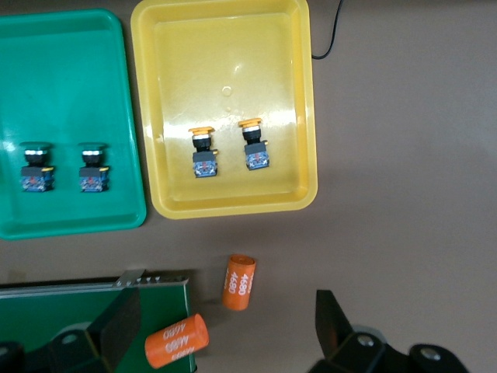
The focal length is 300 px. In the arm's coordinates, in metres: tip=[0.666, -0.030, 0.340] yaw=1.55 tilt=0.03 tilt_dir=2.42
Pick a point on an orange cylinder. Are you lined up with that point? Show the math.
Orange cylinder: pixel (187, 336)
Where the gripper would land: (238, 205)
Offset right in the picture ≈ -0.078 m
Offset up in the picture ≈ -0.187 m
Picture right, in the arm's axes = (cos(yaw), sin(yaw)) = (cos(1.55), sin(1.55)) = (0.021, 1.000)
Picture up, in the arm's axes = (-sin(yaw), cos(yaw)) = (-1.000, 0.021)
Move = offset right × picture right + offset up × picture up = -0.078 × (0.021, 1.000) + (-0.187) × (-1.000, 0.021) = (0.185, -0.082) m
Target = tip + move = (0.666, -0.030) + (0.185, -0.082) = (0.851, -0.112) m
Distance to move = √(0.185² + (-0.082)²) = 0.202 m
Lined up (within 0.02 m)? 0.202 ≥ 0.02, so no
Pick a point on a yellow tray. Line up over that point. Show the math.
Yellow tray: pixel (221, 62)
Where the gripper would land: (238, 205)
Offset right in the picture ≈ -0.024 m
Offset up in the picture ≈ 0.229 m
Picture right, in the arm's axes = (cos(yaw), sin(yaw)) = (cos(1.55), sin(1.55)) = (0.021, 1.000)
Picture up, in the arm's axes = (-sin(yaw), cos(yaw)) = (-1.000, 0.021)
Move = offset right × picture right + offset up × picture up = -0.024 × (0.021, 1.000) + 0.229 × (-1.000, 0.021) = (-0.230, -0.019) m
Target = tip + move = (0.666, -0.030) + (-0.230, -0.019) = (0.436, -0.049) m
Distance to move = √((-0.230)² + (-0.019)²) = 0.231 m
Lined up before moving (within 0.02 m)? 0.231 ≥ 0.02, so no
